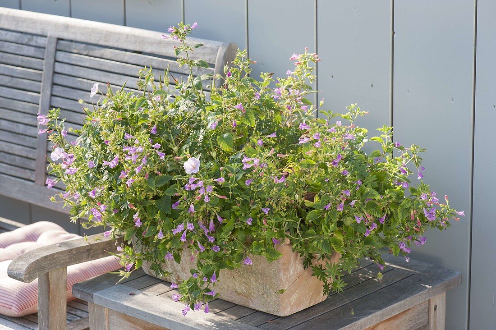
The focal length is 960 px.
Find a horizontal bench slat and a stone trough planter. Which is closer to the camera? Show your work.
Horizontal bench slat: at (127, 58), depth ≈ 282.6 cm
Stone trough planter: at (259, 281), depth ≈ 203.0 cm
Depths: 203.0 < 282.6
Closer: stone trough planter
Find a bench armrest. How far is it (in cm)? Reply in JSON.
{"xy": [60, 256], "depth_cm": 224.8}
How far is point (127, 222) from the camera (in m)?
2.066
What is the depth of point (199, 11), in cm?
276.0
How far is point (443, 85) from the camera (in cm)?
231.1
